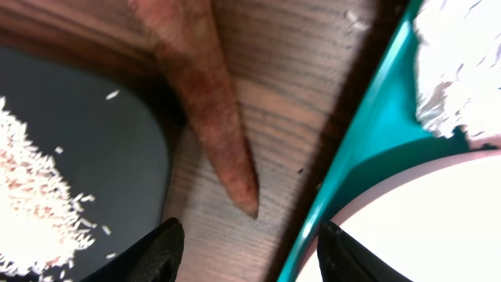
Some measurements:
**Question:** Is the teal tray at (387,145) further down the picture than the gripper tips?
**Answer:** no

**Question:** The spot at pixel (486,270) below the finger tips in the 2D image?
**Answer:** yes

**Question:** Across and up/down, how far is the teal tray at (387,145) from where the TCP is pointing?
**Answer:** right 6.4 cm, then up 1.9 cm

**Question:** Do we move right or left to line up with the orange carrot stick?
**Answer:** left

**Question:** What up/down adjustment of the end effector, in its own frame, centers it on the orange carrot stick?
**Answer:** up 7.2 cm

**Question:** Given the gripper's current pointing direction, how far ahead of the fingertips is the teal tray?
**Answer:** 3.5 cm

